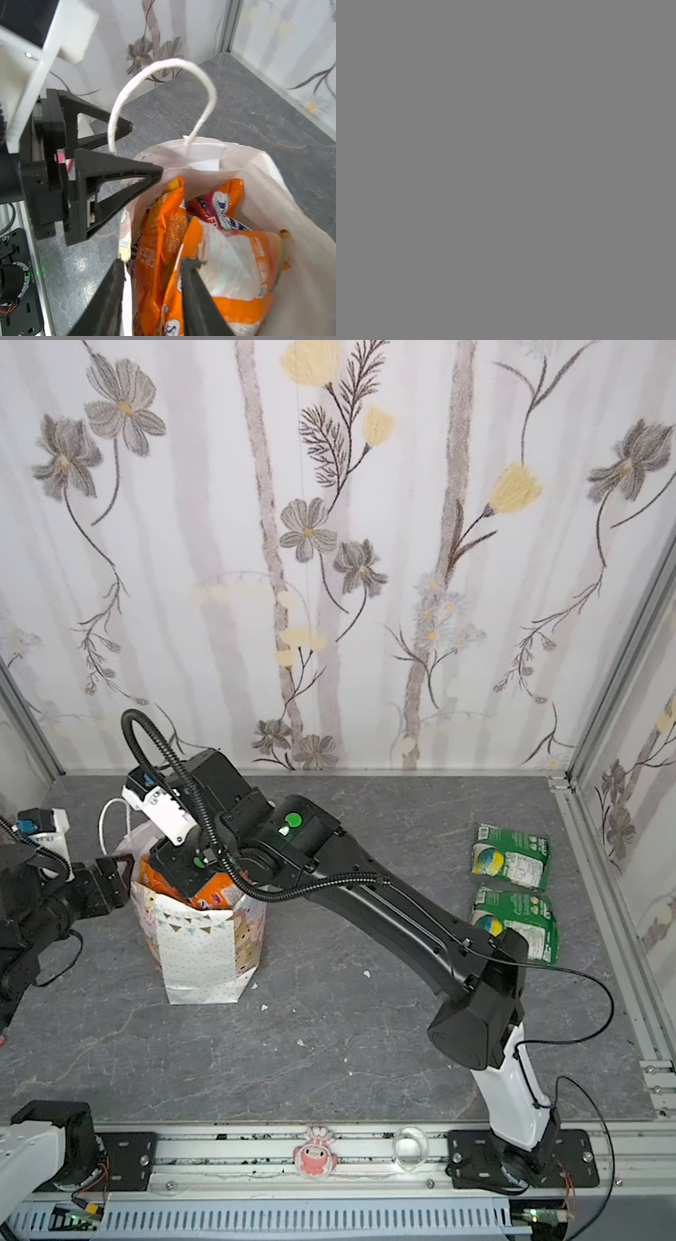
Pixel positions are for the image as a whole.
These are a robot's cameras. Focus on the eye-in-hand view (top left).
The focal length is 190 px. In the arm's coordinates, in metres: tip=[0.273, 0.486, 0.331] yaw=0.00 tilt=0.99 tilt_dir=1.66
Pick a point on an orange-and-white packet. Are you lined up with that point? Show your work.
Orange-and-white packet: at (232, 262)
Spot straight below the gripper: (161, 272)
Error right in the image ≈ 0.061 m
Error up in the image ≈ 0.007 m
Image right, in the arm's axes = (cos(yaw), sin(yaw)) = (cos(0.00), sin(0.00)) = (1.000, 0.000)
Image up, in the arm's axes = (-sin(yaw), cos(yaw)) = (0.000, 1.000)
Move = error right · image right + error up · image up = 0.061 · (1.000, 0.000) + 0.007 · (0.000, 1.000) = (0.061, 0.007) m
Target = tip + move = (0.273, 0.486) + (0.061, 0.007) = (0.334, 0.493) m
Distance to move = √(0.061² + 0.007²) = 0.061 m
Lined up (within 0.02 m)? 0.061 ≥ 0.02, so no
